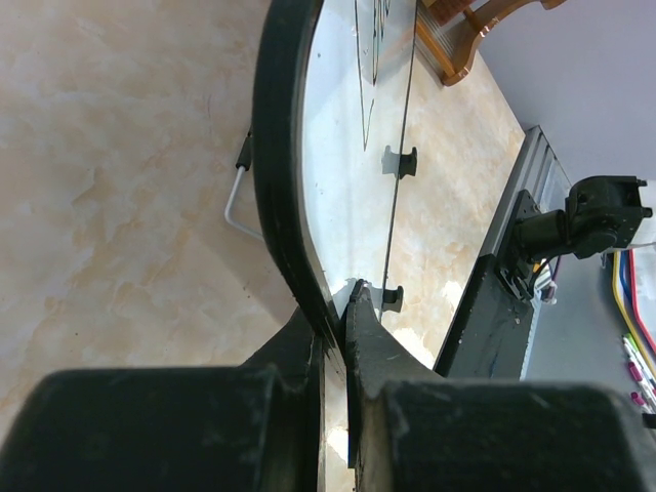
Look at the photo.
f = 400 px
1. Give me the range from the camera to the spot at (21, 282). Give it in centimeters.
20 cm
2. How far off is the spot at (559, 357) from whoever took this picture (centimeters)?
59 cm
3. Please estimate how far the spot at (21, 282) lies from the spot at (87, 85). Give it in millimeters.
124 mm
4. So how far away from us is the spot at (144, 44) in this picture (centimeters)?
27 cm
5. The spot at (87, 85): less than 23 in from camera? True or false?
true
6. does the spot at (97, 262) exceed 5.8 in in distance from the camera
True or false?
true
